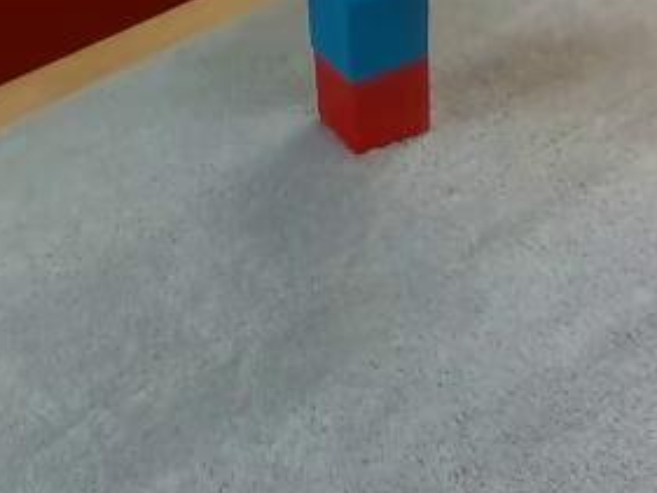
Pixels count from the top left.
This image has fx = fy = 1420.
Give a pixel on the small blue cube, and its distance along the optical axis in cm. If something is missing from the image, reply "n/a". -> <368, 8>, 59.4cm
